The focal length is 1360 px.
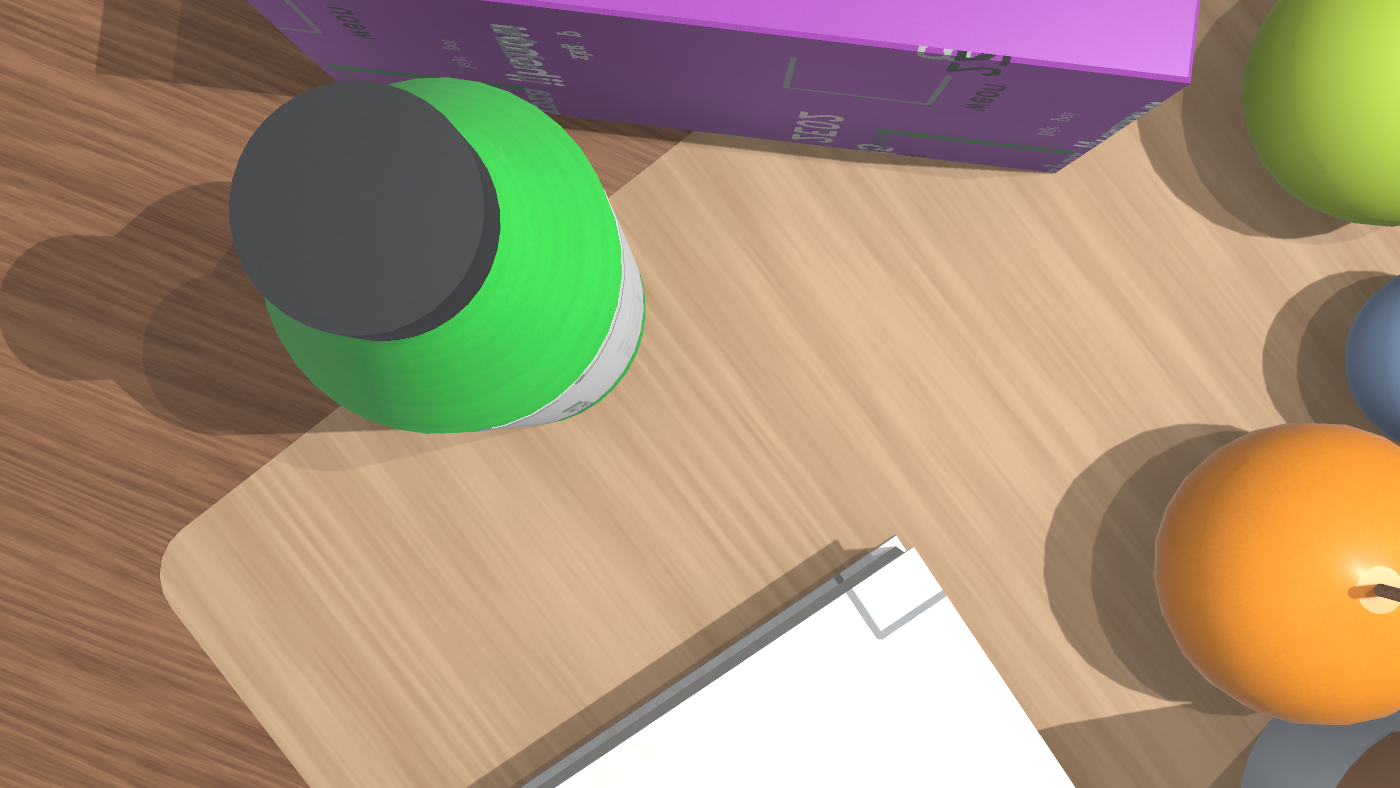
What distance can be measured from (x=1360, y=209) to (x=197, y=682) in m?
0.281

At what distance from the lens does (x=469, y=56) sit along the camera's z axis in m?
0.274

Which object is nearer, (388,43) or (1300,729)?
(388,43)

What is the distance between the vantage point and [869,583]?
293 mm

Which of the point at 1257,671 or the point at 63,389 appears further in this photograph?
the point at 63,389

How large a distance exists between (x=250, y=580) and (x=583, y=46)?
0.153 meters

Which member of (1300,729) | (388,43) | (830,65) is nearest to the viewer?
(830,65)

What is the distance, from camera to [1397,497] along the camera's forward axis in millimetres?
266

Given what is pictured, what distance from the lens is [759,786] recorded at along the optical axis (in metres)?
0.293

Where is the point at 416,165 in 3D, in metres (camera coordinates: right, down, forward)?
(-0.033, -0.027, 0.160)

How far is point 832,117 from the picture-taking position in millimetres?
290

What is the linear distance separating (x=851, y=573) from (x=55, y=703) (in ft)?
0.624

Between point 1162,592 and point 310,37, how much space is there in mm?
212

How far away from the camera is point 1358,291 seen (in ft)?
1.053

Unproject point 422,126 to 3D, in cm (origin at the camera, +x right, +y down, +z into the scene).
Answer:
(-3.3, -3.1, 16.0)

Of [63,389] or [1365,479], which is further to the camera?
[63,389]

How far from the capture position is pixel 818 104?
0.279 metres

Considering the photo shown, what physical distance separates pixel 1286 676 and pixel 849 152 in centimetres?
14.8

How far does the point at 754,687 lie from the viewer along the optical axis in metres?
0.293

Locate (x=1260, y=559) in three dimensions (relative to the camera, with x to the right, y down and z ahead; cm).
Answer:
(11.0, 3.3, 26.8)

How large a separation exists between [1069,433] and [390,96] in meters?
0.208

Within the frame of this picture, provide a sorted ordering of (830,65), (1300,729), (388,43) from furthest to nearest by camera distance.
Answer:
1. (1300,729)
2. (388,43)
3. (830,65)

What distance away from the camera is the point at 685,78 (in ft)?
0.888
